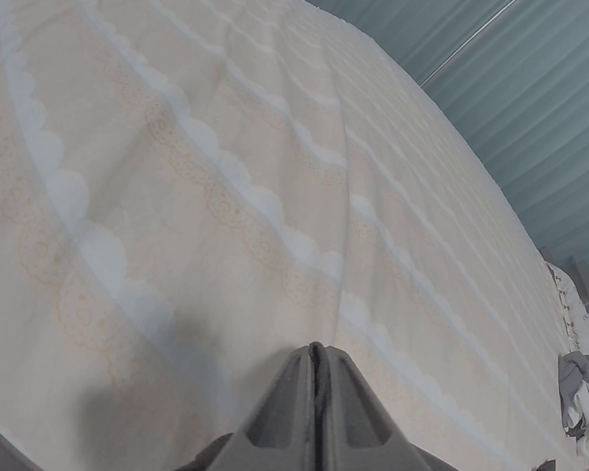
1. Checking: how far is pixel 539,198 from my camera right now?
40.5 inches
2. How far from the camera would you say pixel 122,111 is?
4.3 inches
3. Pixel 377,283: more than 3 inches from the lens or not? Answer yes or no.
yes
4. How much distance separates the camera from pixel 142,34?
5.7 inches
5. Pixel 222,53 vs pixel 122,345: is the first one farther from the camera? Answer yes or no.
yes
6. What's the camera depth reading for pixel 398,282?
6.6 inches
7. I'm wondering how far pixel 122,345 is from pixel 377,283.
5.5 inches
